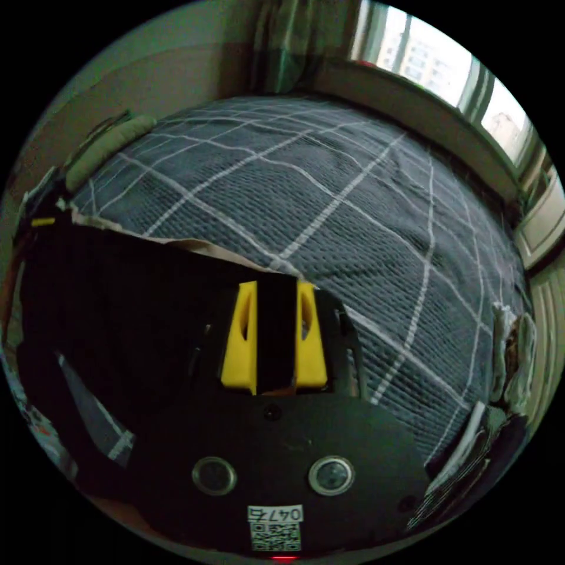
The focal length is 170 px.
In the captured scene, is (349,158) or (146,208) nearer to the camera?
(146,208)

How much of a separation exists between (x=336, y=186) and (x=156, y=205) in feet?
1.227

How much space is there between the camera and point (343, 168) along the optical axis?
34.6 centimetres

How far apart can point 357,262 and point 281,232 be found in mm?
128

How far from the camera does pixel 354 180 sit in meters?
0.332

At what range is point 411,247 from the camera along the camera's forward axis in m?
0.276

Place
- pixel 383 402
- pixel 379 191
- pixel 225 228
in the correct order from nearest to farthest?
pixel 383 402 → pixel 225 228 → pixel 379 191

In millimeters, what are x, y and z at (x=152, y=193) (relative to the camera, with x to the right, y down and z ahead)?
(-284, -201, 256)

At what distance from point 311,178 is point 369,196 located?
139mm

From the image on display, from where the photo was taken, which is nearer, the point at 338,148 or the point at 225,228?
the point at 225,228

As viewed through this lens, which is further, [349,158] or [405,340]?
[349,158]

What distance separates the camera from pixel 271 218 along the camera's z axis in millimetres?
256

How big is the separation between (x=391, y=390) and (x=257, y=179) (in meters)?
0.427

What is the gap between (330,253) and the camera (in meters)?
0.245

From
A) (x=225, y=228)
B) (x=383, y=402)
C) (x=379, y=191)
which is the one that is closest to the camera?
(x=383, y=402)

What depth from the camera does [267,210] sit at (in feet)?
0.857

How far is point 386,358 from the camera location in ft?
0.642

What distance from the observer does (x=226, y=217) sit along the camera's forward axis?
0.246 m

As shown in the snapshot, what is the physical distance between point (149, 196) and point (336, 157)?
478 mm

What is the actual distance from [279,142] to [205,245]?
38.7 centimetres

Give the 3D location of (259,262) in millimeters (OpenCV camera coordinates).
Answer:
(-35, -35, 226)

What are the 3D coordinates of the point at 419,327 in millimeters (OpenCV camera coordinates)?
(220, 65, 215)

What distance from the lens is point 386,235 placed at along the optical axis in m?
0.278
